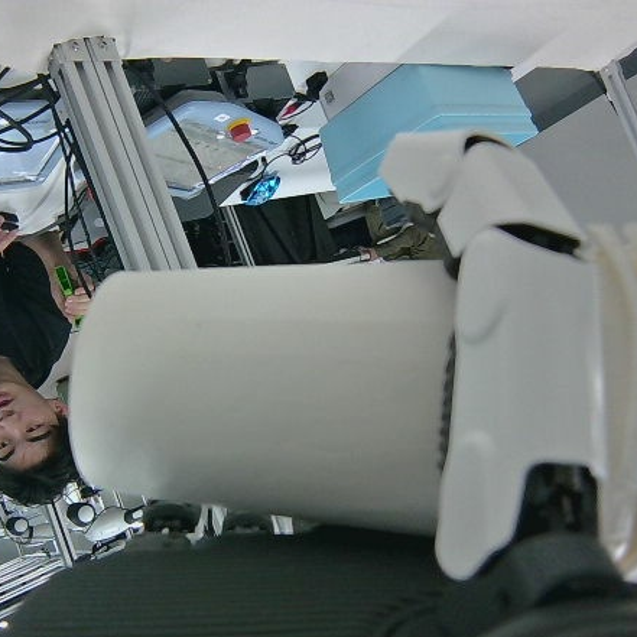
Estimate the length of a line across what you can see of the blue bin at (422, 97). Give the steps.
Actual span ≈ 33.1 cm
Edges: (327, 157), (513, 84)
Span in pixels = √((513 − 327)² + (157 − 84)²) = 200 px
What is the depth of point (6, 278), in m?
1.466
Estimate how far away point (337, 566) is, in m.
0.101
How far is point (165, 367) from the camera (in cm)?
12.0
